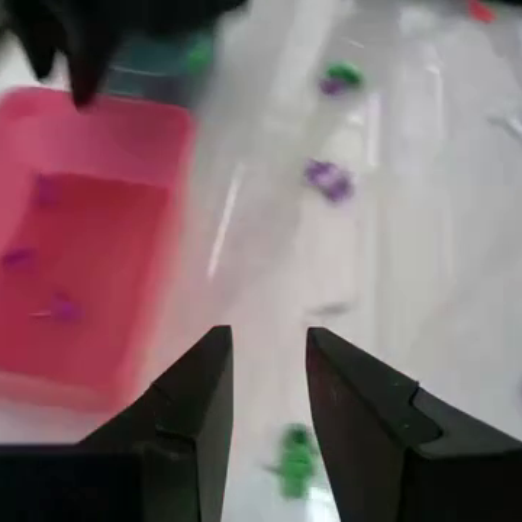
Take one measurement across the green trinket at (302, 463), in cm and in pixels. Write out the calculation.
Actual span ≈ 1.8 cm
Edge pixels: (280, 458), (315, 466)
Span in the image = √((315 - 280)² + (466 - 458)²) = 36 px
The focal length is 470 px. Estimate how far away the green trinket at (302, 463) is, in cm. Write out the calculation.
Distance from the camera = focal length × actual span / span in the image = 470 × 1.8 / 36 = 23.5 cm
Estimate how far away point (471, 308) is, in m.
0.30
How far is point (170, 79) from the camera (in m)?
0.33
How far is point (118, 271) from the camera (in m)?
0.30
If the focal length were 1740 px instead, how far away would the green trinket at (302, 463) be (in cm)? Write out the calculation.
Distance from the camera = focal length × actual span / span in the image = 1740 × 1.8 / 36 = 87.0 cm
